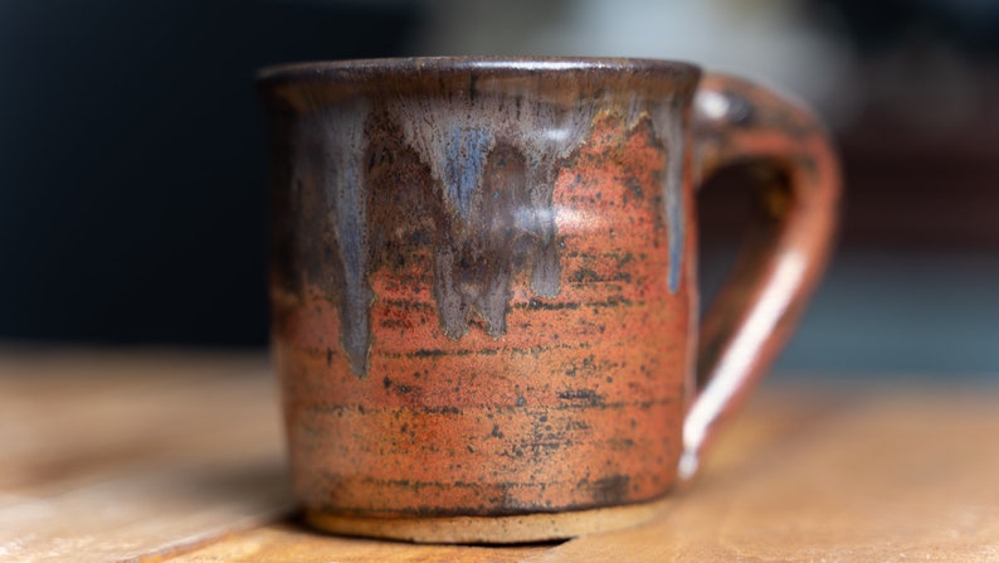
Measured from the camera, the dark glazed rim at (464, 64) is 37 cm away.
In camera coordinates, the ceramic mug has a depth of 38 cm.
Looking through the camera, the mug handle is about 45 cm away.
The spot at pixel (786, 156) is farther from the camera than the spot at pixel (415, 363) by 7 cm.
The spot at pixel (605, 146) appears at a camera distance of 38 cm.
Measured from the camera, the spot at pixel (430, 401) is 38 cm away.
